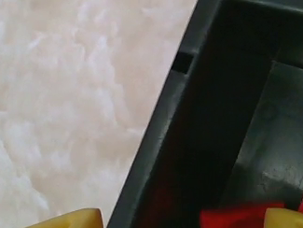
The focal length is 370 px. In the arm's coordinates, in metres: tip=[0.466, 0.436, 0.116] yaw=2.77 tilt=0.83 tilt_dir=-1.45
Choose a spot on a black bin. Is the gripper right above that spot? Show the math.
Black bin: pixel (162, 159)
Going straight down, the gripper lands at: (254, 211)
Offset right in the picture ≈ -0.019 m
Offset up in the picture ≈ 0.019 m
Picture right, in the arm's axes = (cos(yaw), sin(yaw)) = (cos(2.77), sin(2.77)) = (-0.932, 0.363)
Picture up, in the arm's axes = (-sin(yaw), cos(yaw)) = (-0.363, -0.932)
Move = offset right × picture right + offset up × picture up = -0.019 × (-0.932, 0.363) + 0.019 × (-0.363, -0.932) = (0.011, -0.025) m
Target = tip + move = (0.466, 0.436) + (0.011, -0.025) = (0.477, 0.411) m
Distance to move = √(0.011² + (-0.025)²) = 0.027 m
Lined up (within 0.02 m)? 0.027 ≥ 0.02, so no
